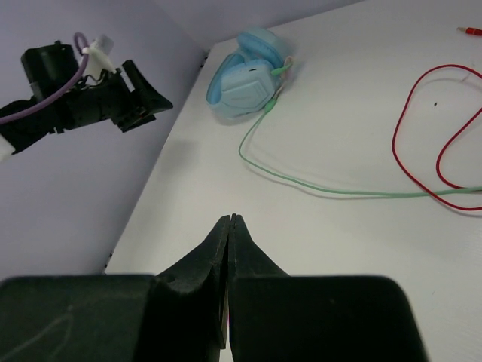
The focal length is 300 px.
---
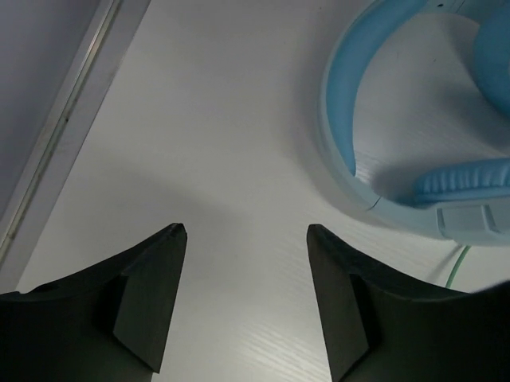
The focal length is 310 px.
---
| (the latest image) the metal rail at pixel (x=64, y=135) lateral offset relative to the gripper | Left by 154 millimetres |
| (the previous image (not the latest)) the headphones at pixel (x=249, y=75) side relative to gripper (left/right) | Right |
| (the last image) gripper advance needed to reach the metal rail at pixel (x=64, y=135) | 120 millimetres |
